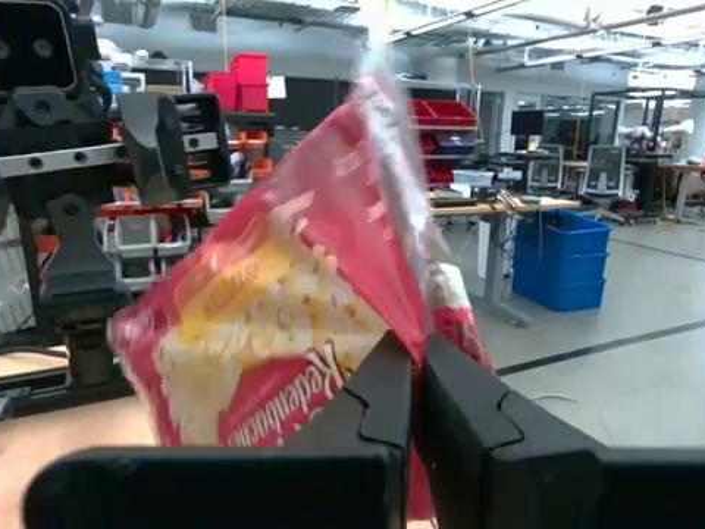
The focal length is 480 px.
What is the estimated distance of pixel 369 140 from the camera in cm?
11.2

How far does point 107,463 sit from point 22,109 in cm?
27.3

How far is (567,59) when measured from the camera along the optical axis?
5.05 m

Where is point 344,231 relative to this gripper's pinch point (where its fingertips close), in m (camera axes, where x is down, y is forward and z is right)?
(-0.027, 0.004, -0.015)

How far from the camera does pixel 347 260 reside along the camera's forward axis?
111mm

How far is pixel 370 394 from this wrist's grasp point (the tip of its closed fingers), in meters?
0.04

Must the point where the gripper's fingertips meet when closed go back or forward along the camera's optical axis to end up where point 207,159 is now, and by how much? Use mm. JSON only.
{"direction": "forward", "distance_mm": 187}

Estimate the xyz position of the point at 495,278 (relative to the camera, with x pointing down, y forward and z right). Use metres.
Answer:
(0.091, 3.071, 0.933)

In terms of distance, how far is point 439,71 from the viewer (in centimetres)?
508.2

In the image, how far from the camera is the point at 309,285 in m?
0.12

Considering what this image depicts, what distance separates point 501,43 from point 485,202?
3272 mm

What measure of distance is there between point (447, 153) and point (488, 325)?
7.149ft

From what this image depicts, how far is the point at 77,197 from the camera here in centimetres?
26.8

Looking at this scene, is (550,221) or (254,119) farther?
(550,221)

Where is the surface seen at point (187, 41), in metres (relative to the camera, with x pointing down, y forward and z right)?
(-2.144, 4.578, -1.590)

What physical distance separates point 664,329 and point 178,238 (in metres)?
2.71

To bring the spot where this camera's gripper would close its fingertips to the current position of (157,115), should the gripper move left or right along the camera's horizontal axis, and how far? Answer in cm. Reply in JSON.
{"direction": "left", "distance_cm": 11.6}

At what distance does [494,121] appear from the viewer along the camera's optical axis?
510.1 centimetres

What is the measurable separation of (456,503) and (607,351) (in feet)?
9.06

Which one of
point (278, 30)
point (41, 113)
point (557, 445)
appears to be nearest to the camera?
point (557, 445)

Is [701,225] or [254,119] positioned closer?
[254,119]

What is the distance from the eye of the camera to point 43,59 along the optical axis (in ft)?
0.83

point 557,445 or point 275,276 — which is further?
point 275,276

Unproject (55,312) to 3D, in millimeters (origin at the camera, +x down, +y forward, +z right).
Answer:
(52, 515, -321)

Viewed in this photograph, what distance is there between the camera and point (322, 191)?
11.8 centimetres

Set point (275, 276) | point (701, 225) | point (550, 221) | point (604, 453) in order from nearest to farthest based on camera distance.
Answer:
point (604, 453) → point (275, 276) → point (550, 221) → point (701, 225)

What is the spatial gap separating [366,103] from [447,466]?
8.1 cm
